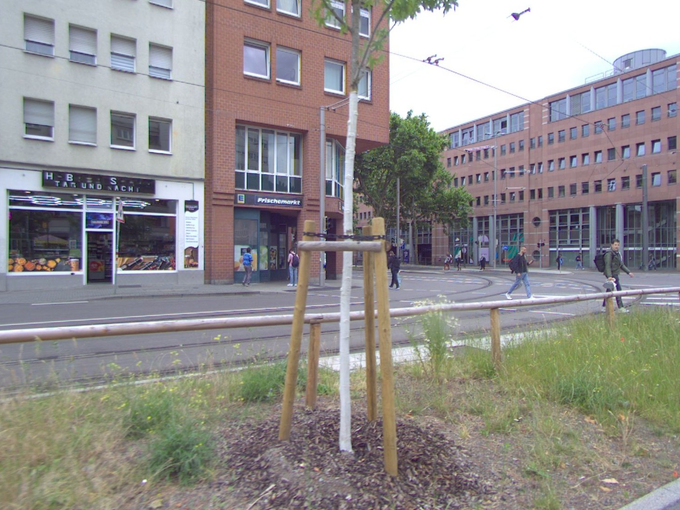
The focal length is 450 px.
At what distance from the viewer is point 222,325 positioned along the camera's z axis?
8.91m

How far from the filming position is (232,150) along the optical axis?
67.1ft

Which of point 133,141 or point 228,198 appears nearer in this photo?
point 133,141

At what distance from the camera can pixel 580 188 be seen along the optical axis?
193 feet

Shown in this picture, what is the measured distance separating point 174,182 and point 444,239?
2230 inches

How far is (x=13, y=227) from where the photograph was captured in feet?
63.4

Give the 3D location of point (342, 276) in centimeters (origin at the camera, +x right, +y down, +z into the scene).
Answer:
(1, 14, 310)

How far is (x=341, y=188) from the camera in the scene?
308 cm

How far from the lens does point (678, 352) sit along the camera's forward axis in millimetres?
5300

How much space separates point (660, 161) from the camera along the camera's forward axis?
46081 millimetres

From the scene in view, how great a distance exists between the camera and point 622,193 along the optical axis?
49112mm

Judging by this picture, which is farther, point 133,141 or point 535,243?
point 535,243

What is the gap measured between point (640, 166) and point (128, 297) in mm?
49361

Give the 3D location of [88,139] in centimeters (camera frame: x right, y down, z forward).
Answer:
(-993, -437, 1739)

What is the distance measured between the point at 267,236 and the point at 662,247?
45598 millimetres

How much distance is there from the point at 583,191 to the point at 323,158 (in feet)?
133

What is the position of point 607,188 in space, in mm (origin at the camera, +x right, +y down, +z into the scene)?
(28968, -6923, 50426)

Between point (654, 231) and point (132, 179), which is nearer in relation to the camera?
point (132, 179)

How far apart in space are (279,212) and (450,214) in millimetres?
37029

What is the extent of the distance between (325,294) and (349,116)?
42.4 feet

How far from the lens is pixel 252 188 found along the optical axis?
21.3 metres

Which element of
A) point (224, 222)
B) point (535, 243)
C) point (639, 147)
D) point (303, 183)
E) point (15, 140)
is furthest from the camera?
point (535, 243)

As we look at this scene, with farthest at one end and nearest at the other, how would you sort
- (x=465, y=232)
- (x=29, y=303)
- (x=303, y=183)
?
(x=465, y=232) → (x=303, y=183) → (x=29, y=303)
